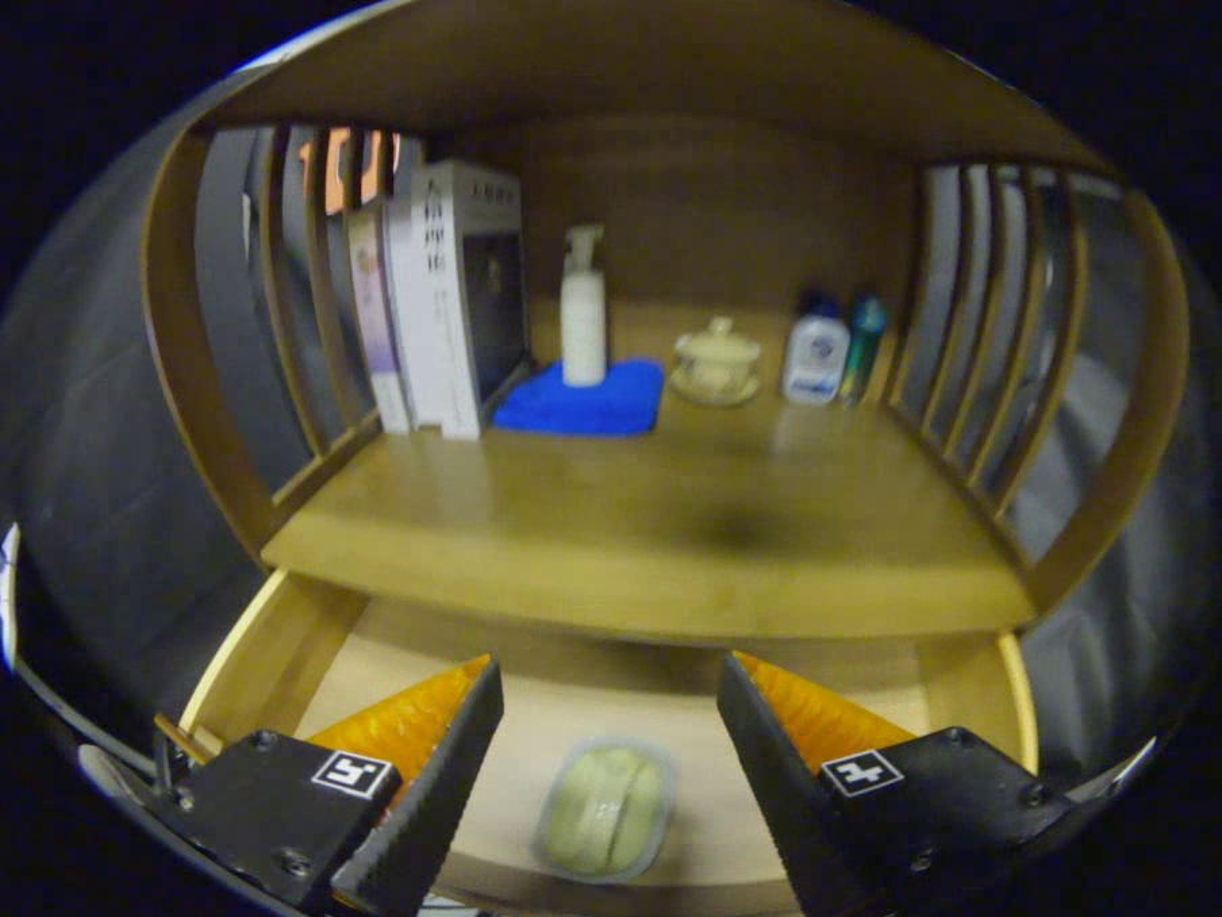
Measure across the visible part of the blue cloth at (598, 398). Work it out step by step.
Real size ≈ 12.7 cm
Opposite edges: (506, 398), (658, 398)
Size in the image = 658 − 506 = 152 px
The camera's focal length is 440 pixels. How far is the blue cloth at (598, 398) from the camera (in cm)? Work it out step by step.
Distance = focal length × real size / size in the image = 440 × 12.7 / 152 = 36.8 cm
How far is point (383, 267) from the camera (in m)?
0.259
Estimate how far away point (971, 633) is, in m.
0.173
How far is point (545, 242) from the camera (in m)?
0.383
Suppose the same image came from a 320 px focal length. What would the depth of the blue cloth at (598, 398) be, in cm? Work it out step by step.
Distance = focal length × real size / size in the image = 320 × 12.7 / 152 = 26.7 cm
